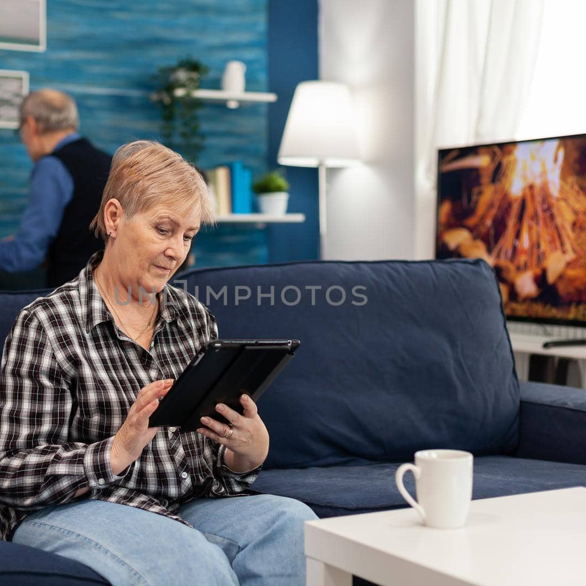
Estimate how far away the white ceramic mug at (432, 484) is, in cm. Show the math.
Endpoints: (435, 449), (435, 528)
True span ≈ 9.7 cm
Apparent span = 528 − 449 = 79 px
Focal length ≈ 920 px
Depth = focal length × true span / apparent span = 920 × 9.7 / 79 = 113.0 cm
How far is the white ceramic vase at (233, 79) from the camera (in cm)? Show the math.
Endpoints: (234, 60), (234, 93)
True span ≈ 15.3 cm
Apparent span = 93 − 60 = 33 px
Depth = focal length × true span / apparent span = 920 × 15.3 / 33 = 426.5 cm
